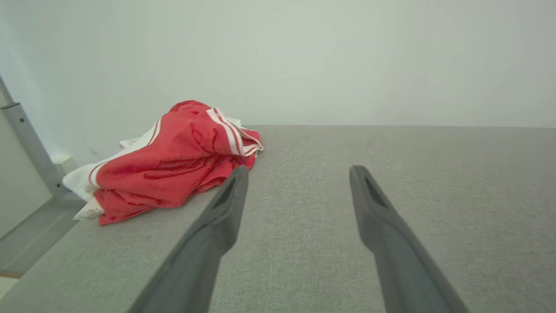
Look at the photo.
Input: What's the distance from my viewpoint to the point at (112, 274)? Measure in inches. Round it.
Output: I'd estimate 9 inches.
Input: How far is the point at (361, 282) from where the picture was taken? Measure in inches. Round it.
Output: 8 inches, roughly.
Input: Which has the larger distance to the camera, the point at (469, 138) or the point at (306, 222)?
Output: Looks like the point at (469, 138).
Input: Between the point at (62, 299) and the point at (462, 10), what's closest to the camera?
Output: The closer one is the point at (62, 299).
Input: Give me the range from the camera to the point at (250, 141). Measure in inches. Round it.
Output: It's about 16 inches away.
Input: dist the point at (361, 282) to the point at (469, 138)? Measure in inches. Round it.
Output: roughly 13 inches
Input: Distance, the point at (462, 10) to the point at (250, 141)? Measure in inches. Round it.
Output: Close to 22 inches.
